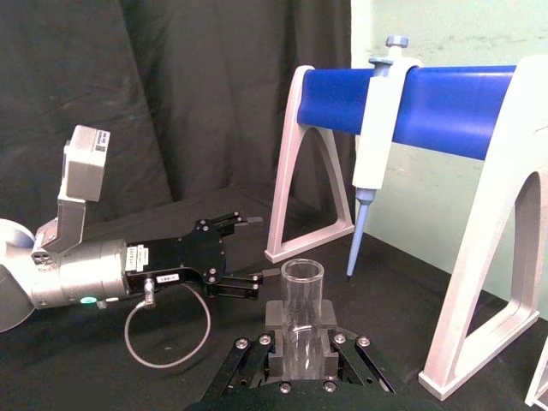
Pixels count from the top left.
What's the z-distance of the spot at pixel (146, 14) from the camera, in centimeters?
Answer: approx. 62.5 cm
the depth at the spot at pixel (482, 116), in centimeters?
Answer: approx. 25.6 cm
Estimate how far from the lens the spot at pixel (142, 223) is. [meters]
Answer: approx. 0.683 m
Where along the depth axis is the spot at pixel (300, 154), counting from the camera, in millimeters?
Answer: approx. 876 mm
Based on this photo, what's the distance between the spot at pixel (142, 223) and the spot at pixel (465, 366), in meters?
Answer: approx. 0.591 m
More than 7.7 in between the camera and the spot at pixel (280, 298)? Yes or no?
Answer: yes
